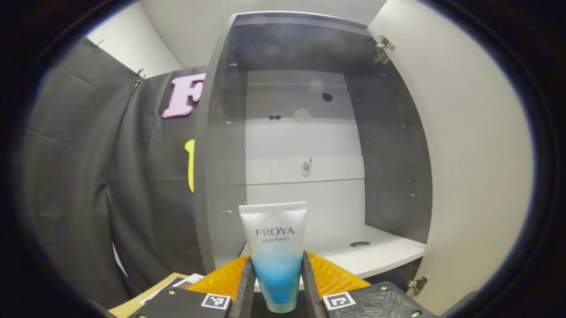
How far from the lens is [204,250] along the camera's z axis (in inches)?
6.93

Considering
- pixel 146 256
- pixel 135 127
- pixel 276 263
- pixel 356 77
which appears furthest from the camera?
pixel 135 127

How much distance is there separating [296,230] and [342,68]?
2.321 feet

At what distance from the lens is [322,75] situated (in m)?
0.619

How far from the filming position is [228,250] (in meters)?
0.241

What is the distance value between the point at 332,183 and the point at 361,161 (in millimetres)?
136

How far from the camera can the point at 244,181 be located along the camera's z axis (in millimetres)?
469

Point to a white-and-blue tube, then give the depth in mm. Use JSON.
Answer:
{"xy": [275, 256], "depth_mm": 108}

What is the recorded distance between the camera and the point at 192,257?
2.114 feet

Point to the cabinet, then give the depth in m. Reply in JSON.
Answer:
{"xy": [390, 152], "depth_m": 0.371}

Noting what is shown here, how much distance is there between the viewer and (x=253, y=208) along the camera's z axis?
109 millimetres

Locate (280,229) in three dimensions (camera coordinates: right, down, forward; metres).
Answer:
(-0.001, 0.055, 0.109)

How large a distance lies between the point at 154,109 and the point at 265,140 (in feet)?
2.627

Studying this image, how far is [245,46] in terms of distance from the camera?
1.391 feet

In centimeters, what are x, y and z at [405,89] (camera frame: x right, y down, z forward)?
(26.7, -17.7, 27.3)

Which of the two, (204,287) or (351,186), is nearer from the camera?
(204,287)

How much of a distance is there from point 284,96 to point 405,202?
1.747 ft

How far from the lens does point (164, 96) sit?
81.5 cm

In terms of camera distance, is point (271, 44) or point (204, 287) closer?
point (204, 287)
